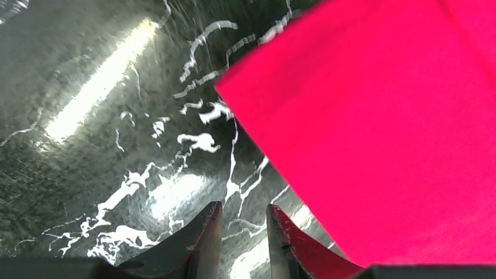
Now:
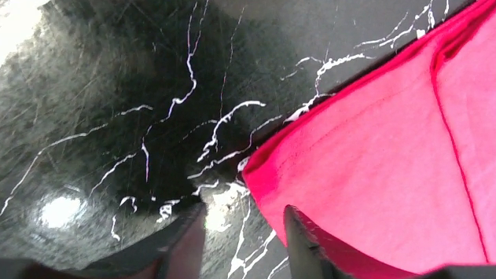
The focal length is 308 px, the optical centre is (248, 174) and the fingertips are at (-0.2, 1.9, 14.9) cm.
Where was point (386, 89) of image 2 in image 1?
[369, 0]
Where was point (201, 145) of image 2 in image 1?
[181, 65]
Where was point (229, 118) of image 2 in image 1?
[205, 41]
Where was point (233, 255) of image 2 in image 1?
[227, 178]
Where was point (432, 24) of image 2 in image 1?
out of view
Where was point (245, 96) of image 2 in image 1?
[216, 16]
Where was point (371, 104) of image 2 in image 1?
[354, 18]
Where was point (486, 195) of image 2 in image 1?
out of view
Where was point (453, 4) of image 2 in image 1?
out of view
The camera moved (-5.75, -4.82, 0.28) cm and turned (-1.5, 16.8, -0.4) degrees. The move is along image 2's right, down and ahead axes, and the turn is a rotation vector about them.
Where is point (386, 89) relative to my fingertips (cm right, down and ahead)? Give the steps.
Match in image 1: (369, 0)
Lens distortion: small
Corrected for the turn = (369, 0) rotated by (1.5, -16.8, 0.4) degrees = (275, 2)
Shift in x = 275 - 386 = -111 px
Pixels from centre = 275 - 248 = 27 px
Depth = (focal length × move right - pixels from centre × move ahead) / shift = (308 × (-5.75) - 27 × 0.28) / (-111) = (-1771 - 7.56) / (-111) = -1778.56 / (-111) = 16.0 cm
Right of the camera = (x - centre x) × depth / focal length = (386 - 248) × 16.0 / 308 = 7.2 cm
Down from the camera = (y - centre y) × depth / focal length = (89 - 174) × 16.0 / 308 = -4.4 cm
Offset = (right, down, depth) - fingertips = (7.2, -4.4, 16.0) - (-0.2, 1.9, 14.9) = (7.4, -6.3, 1.1) cm
Between the fingers? no
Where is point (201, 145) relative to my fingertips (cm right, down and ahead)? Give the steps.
Match in image 1: (181, 65)
Lens distortion: small
Corrected for the turn = (181, 65) rotated by (1.5, -16.8, 0.4) degrees = (76, 41)
Shift in x = 76 - 201 = -125 px
Pixels from centre = 76 - 248 = -172 px
Depth = (focal length × move right - pixels from centre × move ahead) / shift = (308 × (-5.75) - (-172) × 0.28) / (-125) = (-1771 - (-48.16)) / (-125) = -1722.84 / (-125) = 13.8 cm
Right of the camera = (x - centre x) × depth / focal length = (201 - 248) × 13.8 / 308 = -2.1 cm
Down from the camera = (y - centre y) × depth / focal length = (145 - 174) × 13.8 / 308 = -1.3 cm
Offset = (right, down, depth) - fingertips = (-2.1, -1.3, 13.8) - (-0.2, 1.9, 14.9) = (-1.9, -3.2, -1.1) cm
Between the fingers? no
